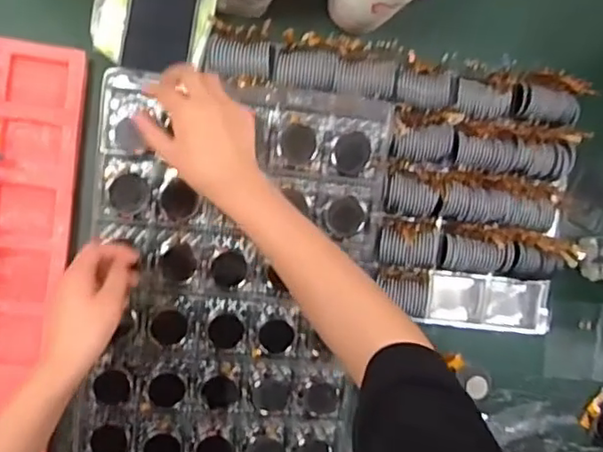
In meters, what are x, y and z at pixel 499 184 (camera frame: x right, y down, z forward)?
(0.223, -0.047, 0.736)

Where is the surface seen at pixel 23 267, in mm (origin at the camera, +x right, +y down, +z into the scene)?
(-308, 46, 645)

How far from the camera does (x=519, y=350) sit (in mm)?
804

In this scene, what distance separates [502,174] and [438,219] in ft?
0.305

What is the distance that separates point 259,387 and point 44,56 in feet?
1.426

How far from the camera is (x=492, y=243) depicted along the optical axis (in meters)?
0.717

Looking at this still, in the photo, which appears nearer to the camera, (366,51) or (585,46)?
(366,51)

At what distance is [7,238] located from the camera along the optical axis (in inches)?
24.96

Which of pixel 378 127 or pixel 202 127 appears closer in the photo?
pixel 202 127

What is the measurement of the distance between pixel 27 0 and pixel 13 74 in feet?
0.730

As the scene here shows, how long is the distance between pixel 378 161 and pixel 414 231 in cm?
10.2

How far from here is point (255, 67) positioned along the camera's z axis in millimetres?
663

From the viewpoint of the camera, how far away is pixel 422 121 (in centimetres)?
70.2

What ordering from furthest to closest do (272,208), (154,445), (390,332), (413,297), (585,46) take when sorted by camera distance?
(585,46) → (413,297) → (154,445) → (272,208) → (390,332)

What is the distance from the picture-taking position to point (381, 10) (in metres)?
0.666

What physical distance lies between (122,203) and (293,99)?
8.24 inches

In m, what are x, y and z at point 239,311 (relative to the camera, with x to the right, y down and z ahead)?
(-0.070, 0.095, 0.667)

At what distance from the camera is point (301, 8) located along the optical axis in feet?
2.544

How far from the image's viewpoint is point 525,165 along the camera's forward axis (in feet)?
2.444

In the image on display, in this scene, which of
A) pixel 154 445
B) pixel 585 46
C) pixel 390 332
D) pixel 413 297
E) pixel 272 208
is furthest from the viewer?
pixel 585 46

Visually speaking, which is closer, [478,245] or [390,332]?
[390,332]

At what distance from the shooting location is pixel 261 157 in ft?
2.113

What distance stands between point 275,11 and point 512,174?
1.154ft
